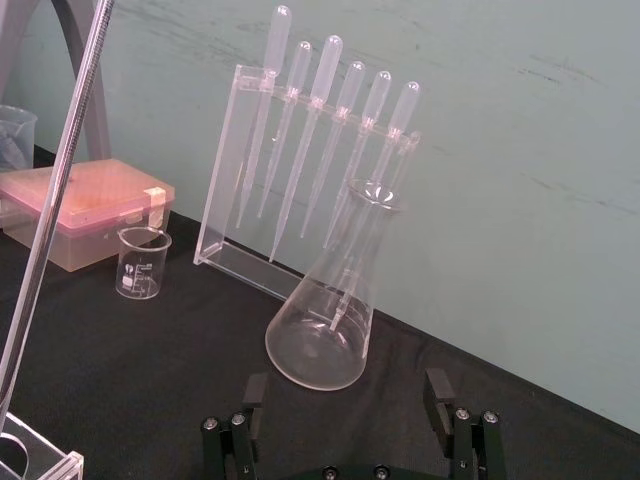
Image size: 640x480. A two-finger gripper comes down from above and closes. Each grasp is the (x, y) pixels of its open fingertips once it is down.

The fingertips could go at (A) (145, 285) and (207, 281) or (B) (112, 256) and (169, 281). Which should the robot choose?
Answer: B

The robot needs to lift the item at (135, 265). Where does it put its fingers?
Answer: [[100, 264], [179, 271]]

